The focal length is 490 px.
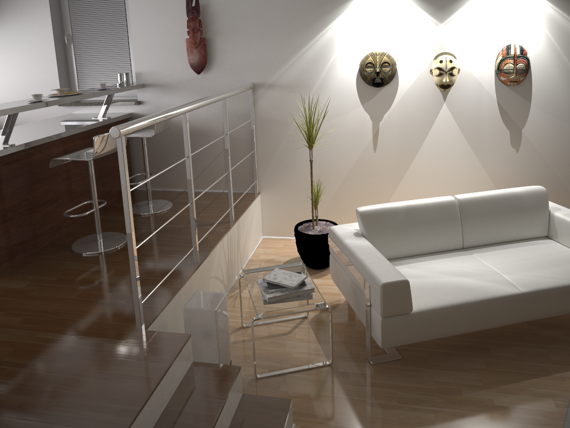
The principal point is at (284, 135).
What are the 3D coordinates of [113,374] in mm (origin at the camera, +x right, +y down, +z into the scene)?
(-755, 1046, 2142)

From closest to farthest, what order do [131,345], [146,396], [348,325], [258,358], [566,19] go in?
[146,396] < [131,345] < [258,358] < [348,325] < [566,19]

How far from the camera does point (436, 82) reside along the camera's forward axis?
13.4 feet

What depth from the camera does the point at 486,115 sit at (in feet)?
13.5

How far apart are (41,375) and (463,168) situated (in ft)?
11.3

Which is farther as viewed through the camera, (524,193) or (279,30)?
(279,30)

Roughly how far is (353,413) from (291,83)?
107 inches

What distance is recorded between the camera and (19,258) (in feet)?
11.0

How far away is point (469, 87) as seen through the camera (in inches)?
161

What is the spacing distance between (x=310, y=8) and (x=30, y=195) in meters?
2.66

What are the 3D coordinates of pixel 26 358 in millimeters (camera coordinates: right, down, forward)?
(-1211, 1039, 2283)

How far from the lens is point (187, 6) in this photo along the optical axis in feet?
14.4

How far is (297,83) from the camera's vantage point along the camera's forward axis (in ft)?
14.4

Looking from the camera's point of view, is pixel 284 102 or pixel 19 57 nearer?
pixel 284 102

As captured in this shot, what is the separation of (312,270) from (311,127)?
117 centimetres

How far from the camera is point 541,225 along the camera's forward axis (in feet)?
11.5

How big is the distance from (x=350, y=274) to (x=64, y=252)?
6.62ft

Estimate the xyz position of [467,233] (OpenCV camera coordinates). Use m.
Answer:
(1.27, 0.67, 3.38)

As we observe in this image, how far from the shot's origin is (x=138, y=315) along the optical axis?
2.46 meters

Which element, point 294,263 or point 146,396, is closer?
point 146,396

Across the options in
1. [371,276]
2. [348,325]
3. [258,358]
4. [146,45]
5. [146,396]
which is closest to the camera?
[146,396]

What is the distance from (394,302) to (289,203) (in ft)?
6.92

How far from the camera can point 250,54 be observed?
4.44m
